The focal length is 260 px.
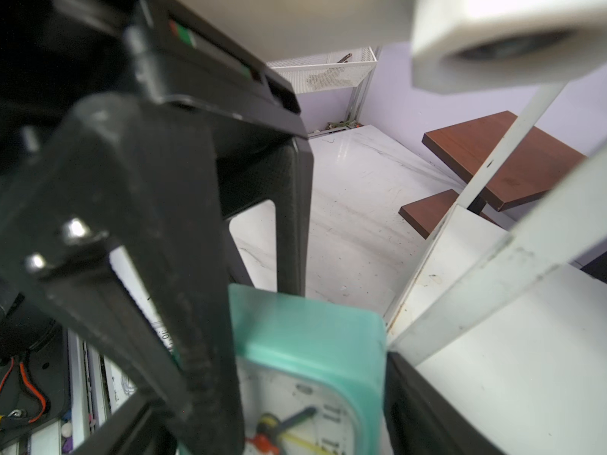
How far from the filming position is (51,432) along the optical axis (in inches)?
8.67

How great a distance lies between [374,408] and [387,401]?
4.3cm

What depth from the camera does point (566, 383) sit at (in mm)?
166

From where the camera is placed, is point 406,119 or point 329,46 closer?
point 329,46

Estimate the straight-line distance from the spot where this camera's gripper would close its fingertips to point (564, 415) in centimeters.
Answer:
16.7

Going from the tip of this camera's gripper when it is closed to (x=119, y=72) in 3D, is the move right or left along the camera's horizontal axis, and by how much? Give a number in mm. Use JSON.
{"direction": "left", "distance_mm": 27}

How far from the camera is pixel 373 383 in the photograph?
0.205ft

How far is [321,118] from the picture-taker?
2.414ft

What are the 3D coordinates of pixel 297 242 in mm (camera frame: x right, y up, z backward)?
(-2, -5, -91)

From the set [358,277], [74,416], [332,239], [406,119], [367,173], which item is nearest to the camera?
[74,416]

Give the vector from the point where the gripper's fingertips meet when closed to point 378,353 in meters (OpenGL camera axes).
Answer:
(0.027, 0.018, 0.026)

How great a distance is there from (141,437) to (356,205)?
0.47m

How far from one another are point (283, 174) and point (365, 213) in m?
0.42

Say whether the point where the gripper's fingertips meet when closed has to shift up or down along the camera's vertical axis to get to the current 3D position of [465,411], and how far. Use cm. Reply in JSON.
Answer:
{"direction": "down", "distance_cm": 4.2}

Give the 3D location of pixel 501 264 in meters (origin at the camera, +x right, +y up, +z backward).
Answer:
(0.051, -0.009, -0.071)

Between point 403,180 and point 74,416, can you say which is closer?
point 74,416

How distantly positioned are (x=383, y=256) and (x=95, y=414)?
0.41 m

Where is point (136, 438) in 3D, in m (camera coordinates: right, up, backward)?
(-0.042, -0.050, -0.062)

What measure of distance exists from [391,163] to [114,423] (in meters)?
0.66

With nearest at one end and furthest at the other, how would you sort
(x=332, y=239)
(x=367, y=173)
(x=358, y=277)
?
1. (x=358, y=277)
2. (x=332, y=239)
3. (x=367, y=173)

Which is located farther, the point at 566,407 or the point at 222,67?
the point at 566,407

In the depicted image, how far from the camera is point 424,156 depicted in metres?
0.67

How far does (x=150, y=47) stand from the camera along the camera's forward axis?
0.04 m

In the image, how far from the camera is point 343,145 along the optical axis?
2.150 ft

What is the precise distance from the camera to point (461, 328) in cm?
9.0

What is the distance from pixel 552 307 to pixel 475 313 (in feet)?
0.58

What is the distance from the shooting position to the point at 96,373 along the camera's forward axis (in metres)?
0.26
